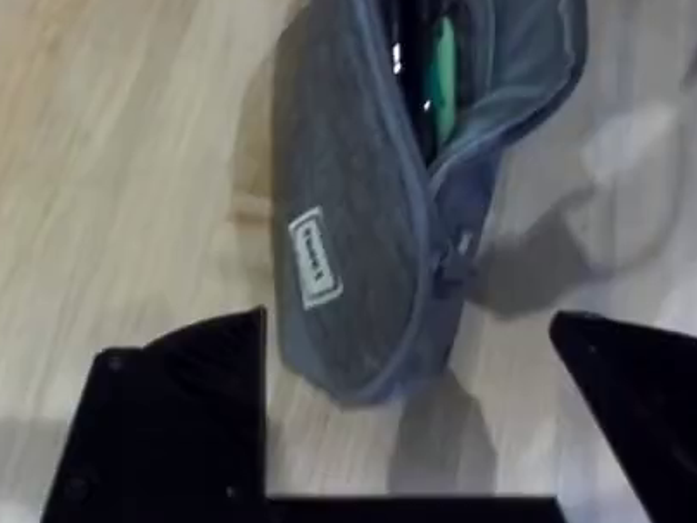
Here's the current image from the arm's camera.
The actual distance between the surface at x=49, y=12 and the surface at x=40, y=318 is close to 15.0 centimeters.
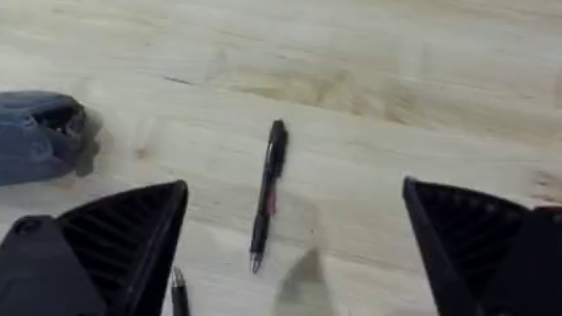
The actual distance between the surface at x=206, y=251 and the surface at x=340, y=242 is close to 12.1 centimeters.
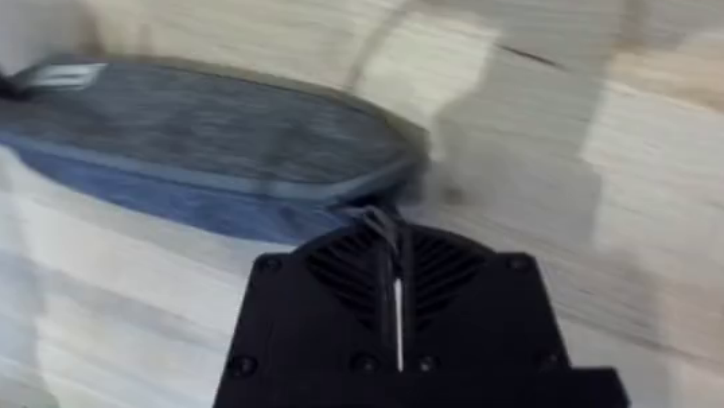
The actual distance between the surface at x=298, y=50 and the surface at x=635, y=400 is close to 28.9 centimeters.
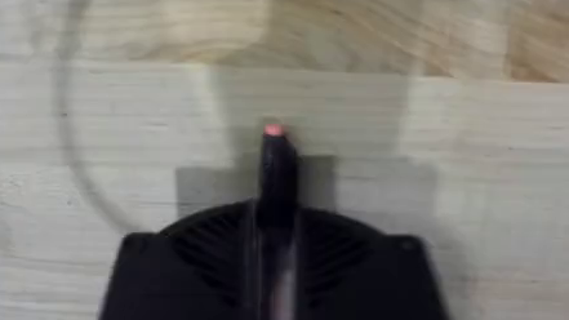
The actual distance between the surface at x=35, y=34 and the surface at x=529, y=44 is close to 18.9 centimeters.
